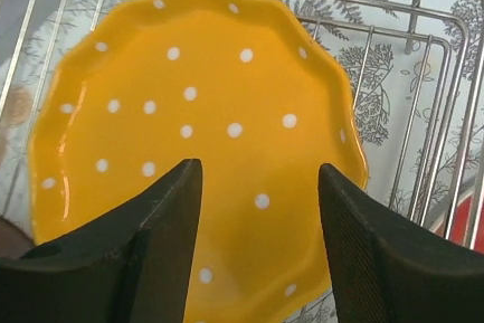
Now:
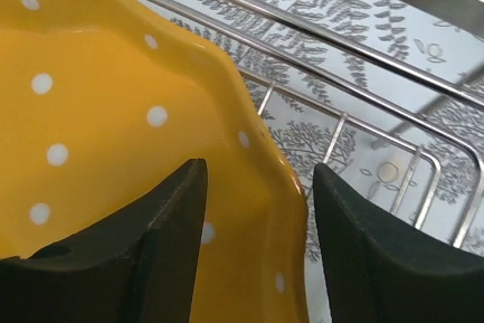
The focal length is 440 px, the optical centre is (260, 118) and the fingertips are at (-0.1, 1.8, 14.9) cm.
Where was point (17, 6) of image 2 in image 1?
[151, 8]
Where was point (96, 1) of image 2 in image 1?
out of view
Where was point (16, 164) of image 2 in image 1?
[167, 106]
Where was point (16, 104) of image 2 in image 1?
[160, 69]
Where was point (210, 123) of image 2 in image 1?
[280, 52]
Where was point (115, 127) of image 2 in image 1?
[222, 65]
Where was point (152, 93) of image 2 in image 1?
[240, 41]
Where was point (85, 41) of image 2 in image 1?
[194, 20]
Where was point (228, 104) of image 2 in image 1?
[289, 35]
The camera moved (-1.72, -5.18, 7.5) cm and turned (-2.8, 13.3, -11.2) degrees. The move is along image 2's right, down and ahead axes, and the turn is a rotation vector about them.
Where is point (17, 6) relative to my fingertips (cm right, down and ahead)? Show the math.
In image 1: (151, 8)
Lens distortion: small
Corrected for the turn = (151, 8) rotated by (2.8, -13.3, 11.2) degrees = (61, -57)
Parallax in y = -57 - 6 = -63 px
Pixels from centre = -57 - 118 = -175 px
Depth = (focal length * move down - pixels from centre * move ahead) / parallax = (440 * (-5.18) - (-175) * 7.5) / (-63) = (-2279.2 - (-1312.5)) / (-63) = -966.7 / (-63) = 15.3 cm
Right of the camera = (x - centre x) * depth / focal length = (17 - 260) * 15.3 / 440 = -8.4 cm
Down from the camera = (y - centre y) * depth / focal length = (6 - 118) * 15.3 / 440 = -3.9 cm
From the fingertips = (right, down, depth) - fingertips = (-8.4, -3.9, 15.3) - (-0.1, 1.8, 14.9) = (-8.3, -5.7, 0.4) cm
Between the fingers? no
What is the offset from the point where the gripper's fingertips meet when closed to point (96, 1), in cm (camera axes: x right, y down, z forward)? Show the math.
In image 1: out of view, so can't triangulate
Depth: about 15.0 cm
Right of the camera = (x - centre x) * depth / focal length = (96 - 260) * 15.0 / 440 = -5.6 cm
Down from the camera = (y - centre y) * depth / focal length = (1 - 118) * 15.0 / 440 = -4.0 cm
From the fingertips = (right, down, depth) - fingertips = (-5.6, -4.0, 15.0) - (-0.1, 1.8, 14.9) = (-5.5, -5.8, 0.1) cm
Between the fingers? no
